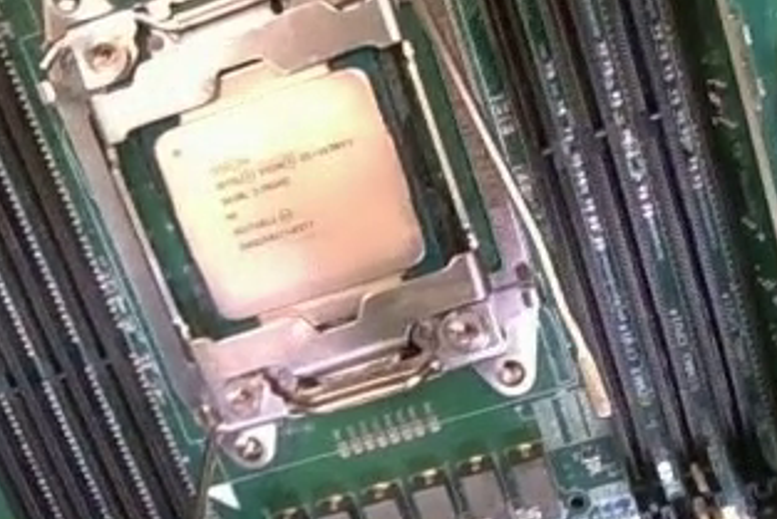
- distance camera the cpu
Tell me briefly.
- Looks like 180 mm.
- open gripper how much for the cpu? Tell me briefly.
- Roughly 43 mm.
